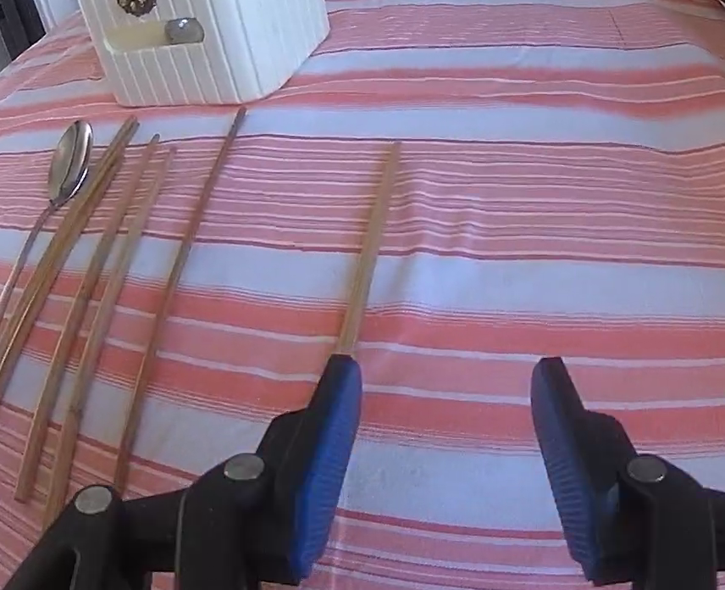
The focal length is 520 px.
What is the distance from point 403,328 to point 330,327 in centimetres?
2.8

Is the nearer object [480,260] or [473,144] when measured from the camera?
[480,260]

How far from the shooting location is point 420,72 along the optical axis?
309mm

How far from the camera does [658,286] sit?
179mm

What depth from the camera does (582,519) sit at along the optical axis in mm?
73

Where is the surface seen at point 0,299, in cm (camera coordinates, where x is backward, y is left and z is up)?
(-24.6, 20.9, -1.0)

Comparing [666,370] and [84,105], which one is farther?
[84,105]

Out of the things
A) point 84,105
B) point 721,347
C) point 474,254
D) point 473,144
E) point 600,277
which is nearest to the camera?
point 721,347

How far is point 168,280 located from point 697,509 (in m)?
0.22

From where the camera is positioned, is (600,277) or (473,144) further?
(473,144)

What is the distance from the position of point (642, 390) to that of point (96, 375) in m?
0.21

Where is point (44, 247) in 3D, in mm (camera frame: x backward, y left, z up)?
(-269, 192, 22)

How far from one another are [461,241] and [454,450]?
0.09 meters

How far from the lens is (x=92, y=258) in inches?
9.76

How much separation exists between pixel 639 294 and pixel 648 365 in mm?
32

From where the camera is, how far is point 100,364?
206mm

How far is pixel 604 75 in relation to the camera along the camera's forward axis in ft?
0.90

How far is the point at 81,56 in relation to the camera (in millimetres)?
463

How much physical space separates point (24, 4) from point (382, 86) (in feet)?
2.97

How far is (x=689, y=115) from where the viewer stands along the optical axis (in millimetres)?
234

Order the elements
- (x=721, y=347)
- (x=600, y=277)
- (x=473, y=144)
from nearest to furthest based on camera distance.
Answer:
(x=721, y=347), (x=600, y=277), (x=473, y=144)

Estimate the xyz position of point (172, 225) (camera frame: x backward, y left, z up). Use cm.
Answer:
(-25.5, 9.9, 3.3)

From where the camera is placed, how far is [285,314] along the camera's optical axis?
0.683 ft
